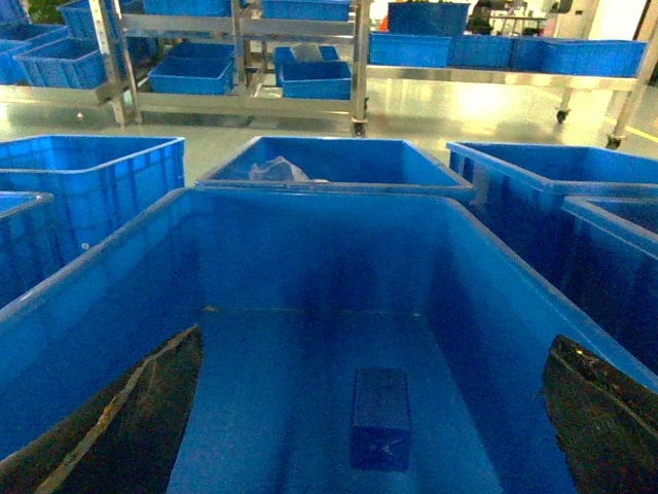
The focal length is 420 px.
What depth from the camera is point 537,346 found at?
0.27 metres

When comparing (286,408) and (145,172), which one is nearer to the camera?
(286,408)

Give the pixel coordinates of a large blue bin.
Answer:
(309, 248)

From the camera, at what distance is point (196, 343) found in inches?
3.83

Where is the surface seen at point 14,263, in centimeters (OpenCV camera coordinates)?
(-31.6, 1.0, 39.9)

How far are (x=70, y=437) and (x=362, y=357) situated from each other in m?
0.41

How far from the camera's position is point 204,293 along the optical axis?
52.3cm

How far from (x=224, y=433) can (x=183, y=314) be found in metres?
0.16

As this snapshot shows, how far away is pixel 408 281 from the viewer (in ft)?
1.70

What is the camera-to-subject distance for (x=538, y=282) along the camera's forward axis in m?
0.28

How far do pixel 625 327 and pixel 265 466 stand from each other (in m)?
0.36

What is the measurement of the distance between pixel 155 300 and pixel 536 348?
32.6 cm

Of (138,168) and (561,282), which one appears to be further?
(138,168)

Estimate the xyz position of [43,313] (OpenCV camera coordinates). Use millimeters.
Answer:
(-169, 34, 235)

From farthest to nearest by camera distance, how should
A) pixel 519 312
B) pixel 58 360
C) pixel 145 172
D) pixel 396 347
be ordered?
pixel 145 172 > pixel 396 347 > pixel 519 312 > pixel 58 360

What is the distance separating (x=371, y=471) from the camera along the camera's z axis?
326 millimetres

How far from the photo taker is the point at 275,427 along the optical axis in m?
0.37

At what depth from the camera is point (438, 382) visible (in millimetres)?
420
